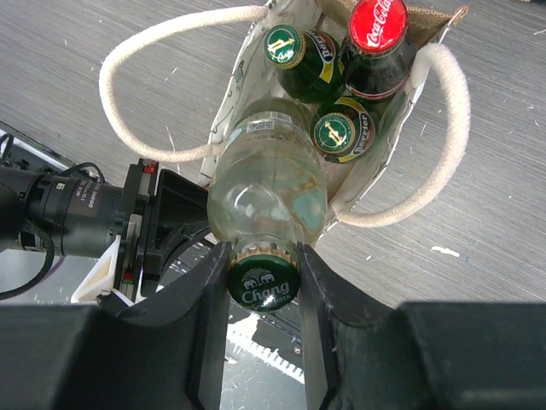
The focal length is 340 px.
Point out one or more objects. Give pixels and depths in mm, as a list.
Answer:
- canvas bag [231, 95]: 303 mm
- bottle [269, 179]: 158 mm

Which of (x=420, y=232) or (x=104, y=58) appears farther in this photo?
(x=104, y=58)

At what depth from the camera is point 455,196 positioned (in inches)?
15.36

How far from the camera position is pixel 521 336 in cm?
3.2

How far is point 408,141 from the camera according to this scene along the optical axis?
39.0 cm

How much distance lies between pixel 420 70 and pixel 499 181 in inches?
9.46

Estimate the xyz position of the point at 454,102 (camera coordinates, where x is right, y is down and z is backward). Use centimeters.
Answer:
(8.8, -5.0, -15.7)

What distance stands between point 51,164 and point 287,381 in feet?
1.954

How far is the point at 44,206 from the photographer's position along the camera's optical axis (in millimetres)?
219

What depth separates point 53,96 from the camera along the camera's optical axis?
1.693ft

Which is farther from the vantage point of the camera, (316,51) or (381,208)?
(381,208)

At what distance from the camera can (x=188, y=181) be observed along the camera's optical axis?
0.994ft

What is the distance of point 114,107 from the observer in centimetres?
25.3

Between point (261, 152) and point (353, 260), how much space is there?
1.034 ft

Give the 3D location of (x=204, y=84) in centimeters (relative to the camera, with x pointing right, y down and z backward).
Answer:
(-8.5, -16.4, -44.3)

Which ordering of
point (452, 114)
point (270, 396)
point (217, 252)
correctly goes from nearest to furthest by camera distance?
point (217, 252) < point (452, 114) < point (270, 396)

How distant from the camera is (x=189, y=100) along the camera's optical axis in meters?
0.454

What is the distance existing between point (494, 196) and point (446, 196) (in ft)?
0.163
